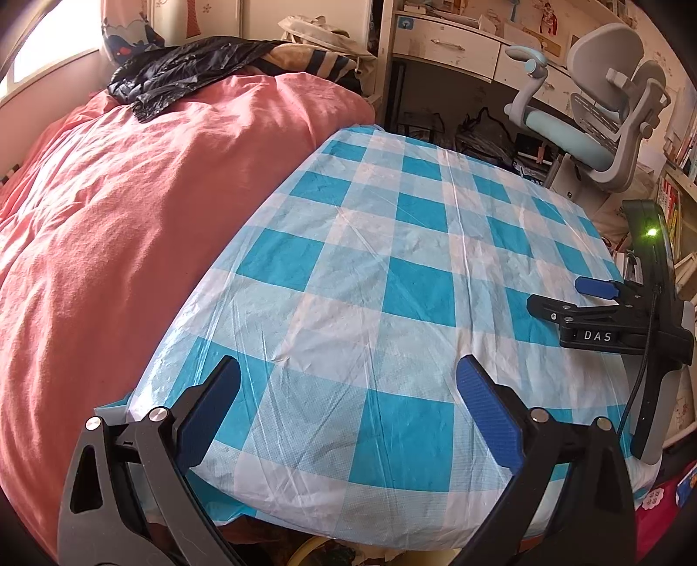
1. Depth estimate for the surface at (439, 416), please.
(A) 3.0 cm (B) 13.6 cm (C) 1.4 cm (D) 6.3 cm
(B) 13.6 cm
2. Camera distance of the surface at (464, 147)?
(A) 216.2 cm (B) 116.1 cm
(B) 116.1 cm
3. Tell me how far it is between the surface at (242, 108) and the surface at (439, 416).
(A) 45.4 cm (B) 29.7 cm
(A) 45.4 cm
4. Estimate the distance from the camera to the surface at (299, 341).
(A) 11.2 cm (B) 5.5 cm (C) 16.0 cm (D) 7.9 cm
(C) 16.0 cm
